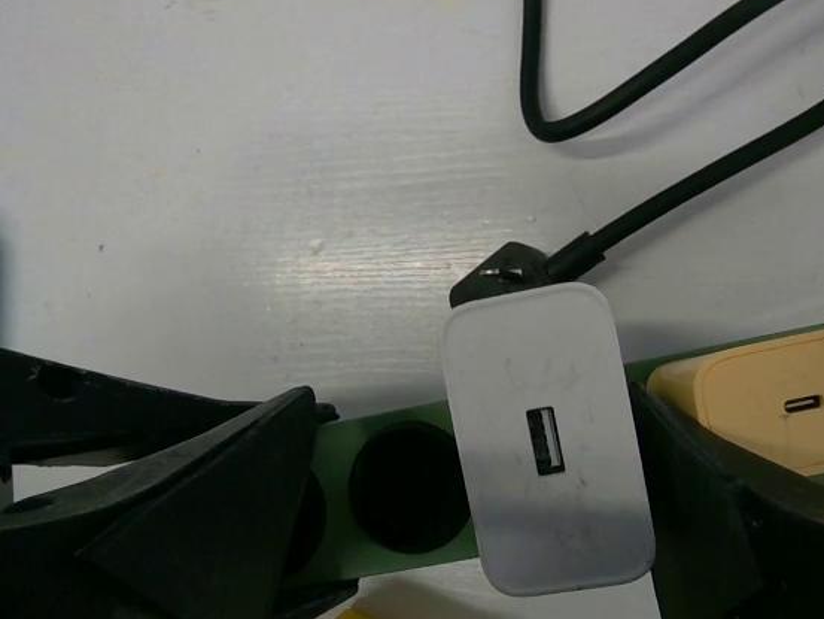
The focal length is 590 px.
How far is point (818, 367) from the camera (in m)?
0.118
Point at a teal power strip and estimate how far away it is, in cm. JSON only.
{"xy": [349, 554], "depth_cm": 16.3}
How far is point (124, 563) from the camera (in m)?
0.074
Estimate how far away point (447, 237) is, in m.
0.220
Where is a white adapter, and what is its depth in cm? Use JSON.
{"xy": [538, 393], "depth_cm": 11.4}
